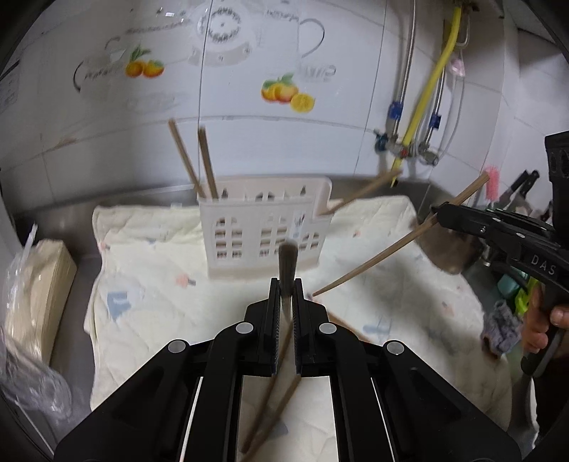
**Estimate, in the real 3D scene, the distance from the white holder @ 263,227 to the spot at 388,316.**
The distance separating the white holder @ 263,227 and the spot at 388,316 is roughly 24.0 centimetres.

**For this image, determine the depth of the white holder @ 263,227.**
The camera sees the white holder @ 263,227 at a depth of 28.7 centimetres.

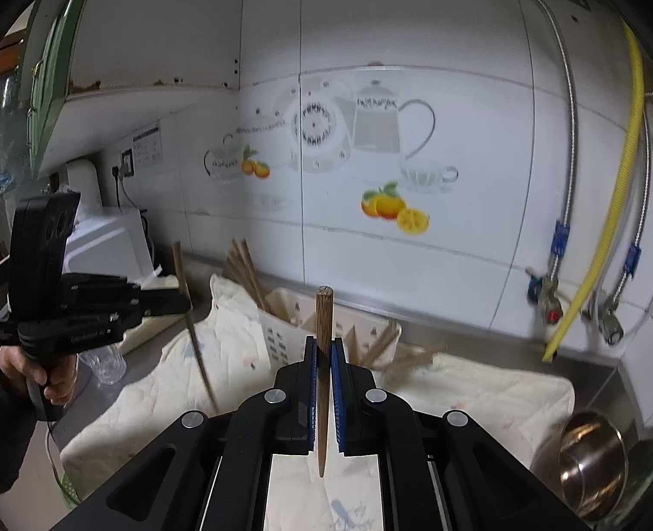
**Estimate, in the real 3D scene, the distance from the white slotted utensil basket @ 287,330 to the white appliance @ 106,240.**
The distance separating the white slotted utensil basket @ 287,330 and the white appliance @ 106,240 is roughly 49.0 centimetres.

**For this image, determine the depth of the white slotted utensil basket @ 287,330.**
The camera sees the white slotted utensil basket @ 287,330 at a depth of 33.3 centimetres.

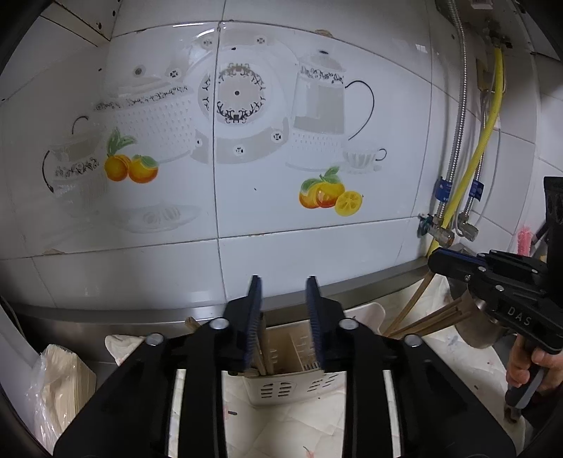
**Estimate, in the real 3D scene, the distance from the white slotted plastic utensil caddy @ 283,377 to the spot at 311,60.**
The distance separating the white slotted plastic utensil caddy @ 283,377 and the spot at 311,60 is roughly 33.9 centimetres.

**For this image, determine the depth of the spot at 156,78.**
The camera sees the spot at 156,78 at a depth of 14.7 centimetres.

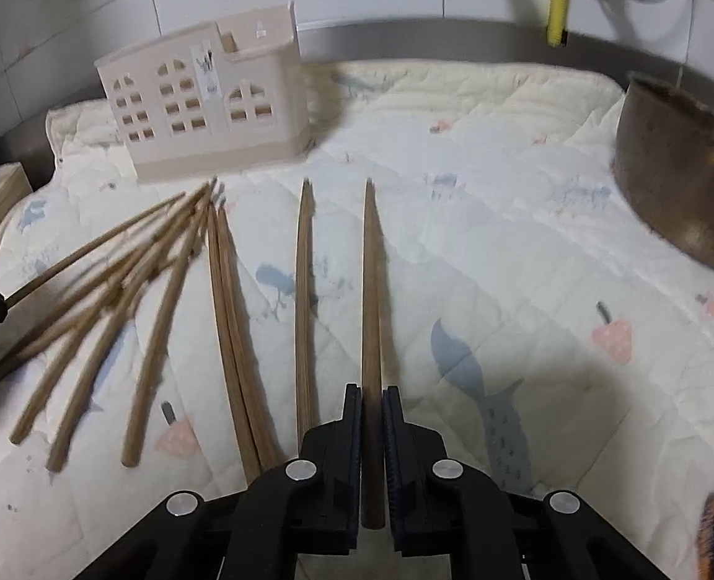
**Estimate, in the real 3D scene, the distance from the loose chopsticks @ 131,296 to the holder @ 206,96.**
The distance separating the loose chopsticks @ 131,296 and the holder @ 206,96 is roughly 17.6 centimetres.

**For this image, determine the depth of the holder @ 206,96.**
The camera sees the holder @ 206,96 at a depth of 27.3 centimetres.

